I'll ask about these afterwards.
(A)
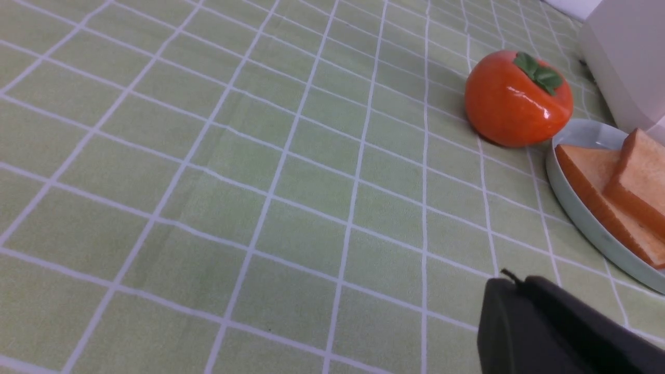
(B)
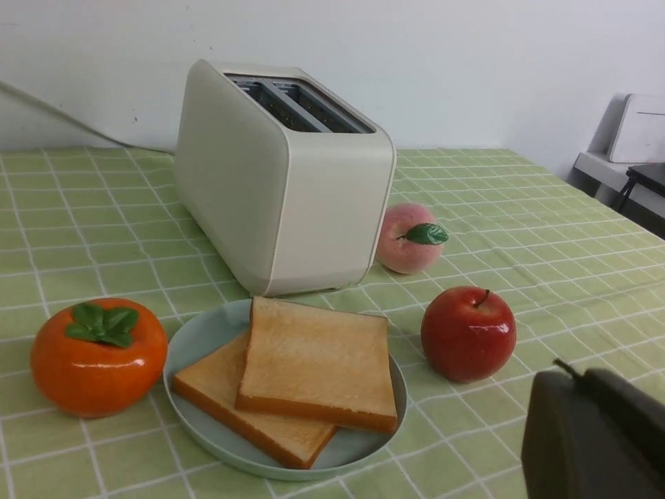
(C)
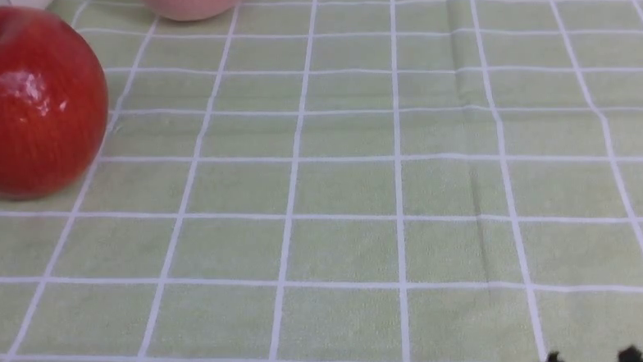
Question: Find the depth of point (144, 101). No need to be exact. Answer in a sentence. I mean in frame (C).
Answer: The picture puts point (144, 101) at a depth of 0.39m.

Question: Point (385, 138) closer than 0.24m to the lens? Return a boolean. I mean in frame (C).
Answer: False

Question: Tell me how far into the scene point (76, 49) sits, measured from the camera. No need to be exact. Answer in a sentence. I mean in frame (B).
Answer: Point (76, 49) lies at roughly 0.72m from the camera.

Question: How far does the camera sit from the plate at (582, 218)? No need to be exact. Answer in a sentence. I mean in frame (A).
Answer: The camera sees the plate at (582, 218) at a depth of 0.33m.

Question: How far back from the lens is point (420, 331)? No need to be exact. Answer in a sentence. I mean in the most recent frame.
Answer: The distance from the camera to point (420, 331) is 0.27m.

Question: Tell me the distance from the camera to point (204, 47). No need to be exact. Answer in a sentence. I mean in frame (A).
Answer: Point (204, 47) sits 0.31m from the camera.

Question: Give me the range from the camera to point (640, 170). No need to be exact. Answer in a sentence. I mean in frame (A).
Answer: Along the camera's viewing axis, point (640, 170) is 0.37m out.

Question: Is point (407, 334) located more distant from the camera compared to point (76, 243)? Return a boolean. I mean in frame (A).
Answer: True

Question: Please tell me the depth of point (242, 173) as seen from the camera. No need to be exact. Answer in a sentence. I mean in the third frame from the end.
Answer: Point (242, 173) is at a depth of 0.25m.

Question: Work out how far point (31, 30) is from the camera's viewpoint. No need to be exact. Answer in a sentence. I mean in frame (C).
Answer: Looking through the camera, point (31, 30) is about 0.30m away.

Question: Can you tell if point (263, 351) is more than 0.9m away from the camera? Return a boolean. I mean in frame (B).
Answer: False

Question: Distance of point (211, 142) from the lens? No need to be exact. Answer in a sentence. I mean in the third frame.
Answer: In camera coordinates, point (211, 142) has a depth of 0.36m.

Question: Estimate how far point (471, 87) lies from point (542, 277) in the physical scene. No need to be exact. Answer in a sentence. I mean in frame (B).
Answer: The vector from point (542, 277) to point (471, 87) has a length of 0.44m.

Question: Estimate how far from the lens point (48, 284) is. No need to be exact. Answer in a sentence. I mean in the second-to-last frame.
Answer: Relative to the camera, point (48, 284) sits at a depth of 0.52m.

